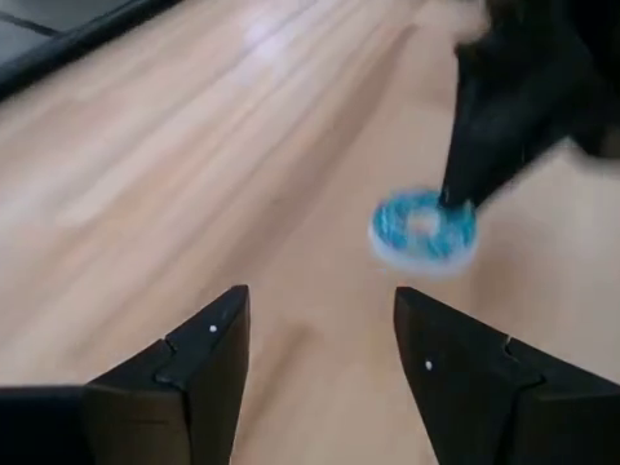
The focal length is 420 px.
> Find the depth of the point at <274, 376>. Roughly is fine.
0.20m
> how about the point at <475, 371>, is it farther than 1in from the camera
yep
